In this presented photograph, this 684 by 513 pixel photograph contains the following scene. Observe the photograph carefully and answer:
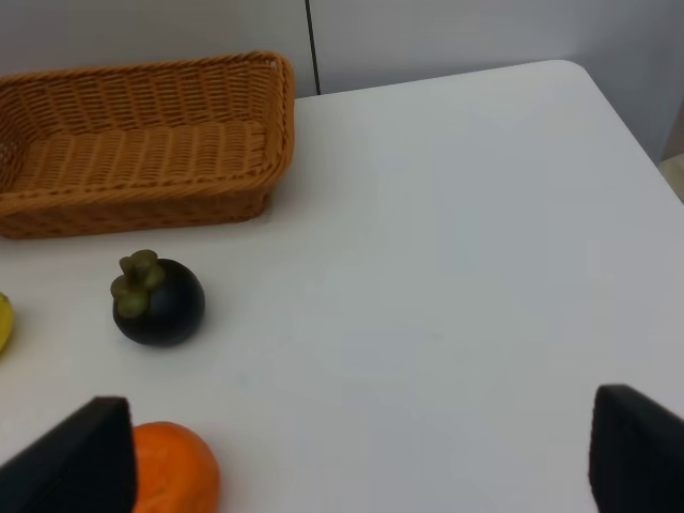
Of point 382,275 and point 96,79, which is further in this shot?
point 96,79

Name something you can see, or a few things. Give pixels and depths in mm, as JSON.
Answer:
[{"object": "mangosteen", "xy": [158, 301], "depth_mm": 442}]

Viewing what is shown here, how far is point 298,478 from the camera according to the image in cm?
39.9

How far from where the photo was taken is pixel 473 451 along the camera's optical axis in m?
0.401

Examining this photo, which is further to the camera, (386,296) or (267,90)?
(267,90)

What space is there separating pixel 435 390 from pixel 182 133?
382 mm

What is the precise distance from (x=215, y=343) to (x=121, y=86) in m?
0.306

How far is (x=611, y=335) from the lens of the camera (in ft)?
1.483

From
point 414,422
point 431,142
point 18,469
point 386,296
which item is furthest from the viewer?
point 431,142

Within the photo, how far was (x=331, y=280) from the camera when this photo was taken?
0.510m

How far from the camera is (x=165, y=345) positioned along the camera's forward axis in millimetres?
462

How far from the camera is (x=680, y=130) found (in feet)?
2.785

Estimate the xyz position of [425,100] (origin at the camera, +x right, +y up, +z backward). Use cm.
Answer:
(9.0, 16.6, -67.3)

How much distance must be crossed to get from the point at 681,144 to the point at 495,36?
0.367 m

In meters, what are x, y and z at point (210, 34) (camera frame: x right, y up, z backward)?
(-0.136, 0.236, -0.679)

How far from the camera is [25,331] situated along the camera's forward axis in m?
0.501

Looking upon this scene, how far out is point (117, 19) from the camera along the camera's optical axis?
2.164 feet

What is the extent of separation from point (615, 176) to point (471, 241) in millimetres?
148
